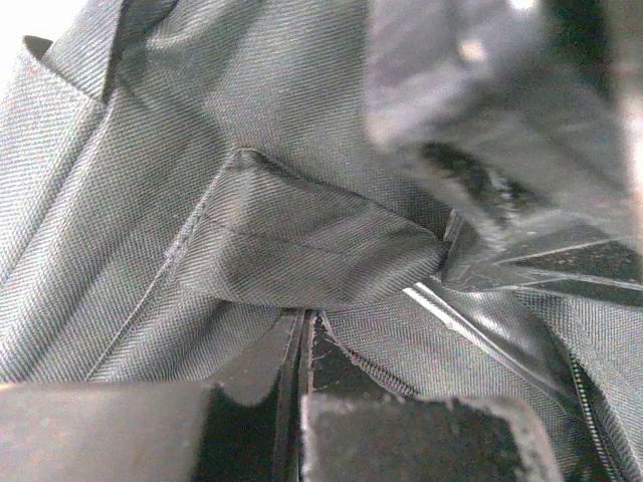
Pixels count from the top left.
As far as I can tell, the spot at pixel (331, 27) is 120 millimetres from the camera.
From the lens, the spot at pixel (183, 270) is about 122 millimetres away.
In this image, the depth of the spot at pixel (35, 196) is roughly 109 millimetres.
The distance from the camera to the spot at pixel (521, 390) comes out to 153 millimetres.
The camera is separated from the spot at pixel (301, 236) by 126 millimetres.
